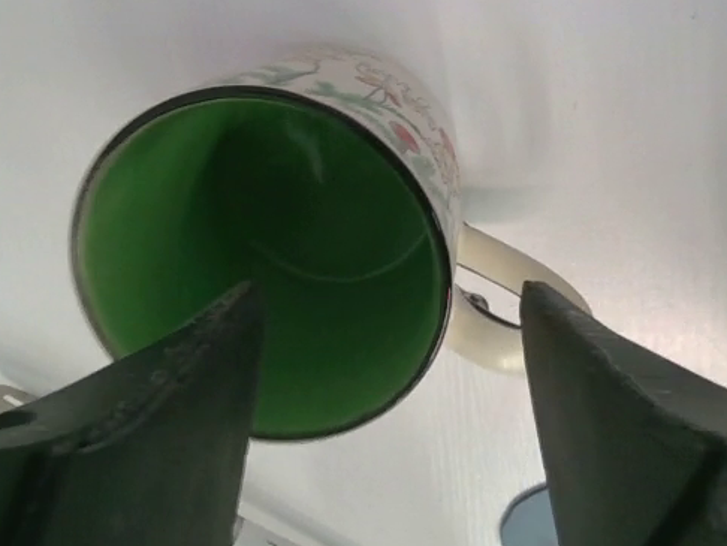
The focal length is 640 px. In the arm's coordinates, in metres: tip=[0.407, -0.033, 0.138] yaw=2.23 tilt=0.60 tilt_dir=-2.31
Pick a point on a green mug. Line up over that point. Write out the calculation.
Green mug: pixel (275, 184)
Where the gripper would land: (429, 176)
Gap right in the picture ~ -0.063 m
Gap up in the picture ~ -0.003 m
Picture right, in the arm's axes = (cos(yaw), sin(yaw)) = (cos(2.23), sin(2.23)) = (-0.612, 0.790)
Picture up, in the arm's axes = (-sin(yaw), cos(yaw)) = (-0.790, -0.612)
Move = gap right * picture right + gap up * picture up = -0.063 * (-0.612, 0.790) + (-0.003) * (-0.790, -0.612) = (0.041, -0.048) m
Target = tip + move = (0.407, -0.033) + (0.041, -0.048) = (0.448, -0.081) m
Length of the move = sqrt(0.041**2 + (-0.048)**2) = 0.063 m
Lined up before the move (within 0.02 m)? 0.063 >= 0.02, so no
